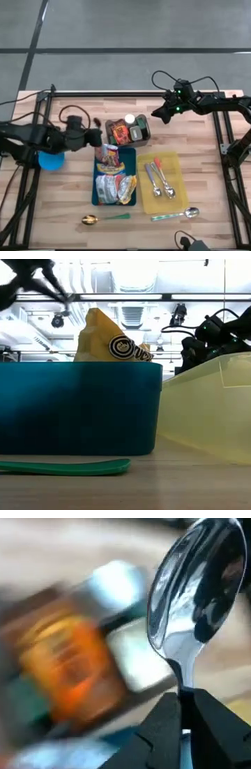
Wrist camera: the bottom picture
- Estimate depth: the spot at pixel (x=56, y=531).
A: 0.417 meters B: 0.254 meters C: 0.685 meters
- A
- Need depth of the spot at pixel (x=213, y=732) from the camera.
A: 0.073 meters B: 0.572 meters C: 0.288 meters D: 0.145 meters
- A
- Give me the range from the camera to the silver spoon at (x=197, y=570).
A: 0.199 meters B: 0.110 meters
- B
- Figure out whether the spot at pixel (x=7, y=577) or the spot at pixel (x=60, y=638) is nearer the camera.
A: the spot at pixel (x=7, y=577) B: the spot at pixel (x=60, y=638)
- B
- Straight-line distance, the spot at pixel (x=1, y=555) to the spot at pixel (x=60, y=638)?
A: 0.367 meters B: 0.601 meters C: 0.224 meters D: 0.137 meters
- D
